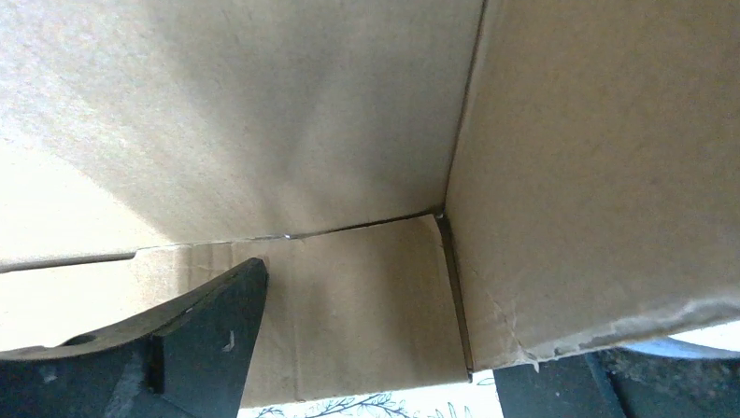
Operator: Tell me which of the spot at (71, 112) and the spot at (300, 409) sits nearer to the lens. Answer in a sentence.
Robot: Depth-wise, of the spot at (71, 112) and the spot at (300, 409), the nearer is the spot at (71, 112).
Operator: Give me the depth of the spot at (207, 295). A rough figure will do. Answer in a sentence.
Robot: The spot at (207, 295) has a depth from the camera of 11 centimetres.
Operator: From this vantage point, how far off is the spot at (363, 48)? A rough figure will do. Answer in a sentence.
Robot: The spot at (363, 48) lies at roughly 8 centimetres from the camera.
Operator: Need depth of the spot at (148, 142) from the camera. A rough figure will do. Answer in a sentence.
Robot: The spot at (148, 142) lies at roughly 10 centimetres from the camera.
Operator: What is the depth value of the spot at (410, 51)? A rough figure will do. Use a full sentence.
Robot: The distance between the camera and the spot at (410, 51) comes out to 9 centimetres.
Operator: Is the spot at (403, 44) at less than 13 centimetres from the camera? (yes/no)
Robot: Yes.
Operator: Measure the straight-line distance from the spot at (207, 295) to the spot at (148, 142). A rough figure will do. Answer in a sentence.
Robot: The spot at (148, 142) lies at a distance from the spot at (207, 295) of about 4 centimetres.
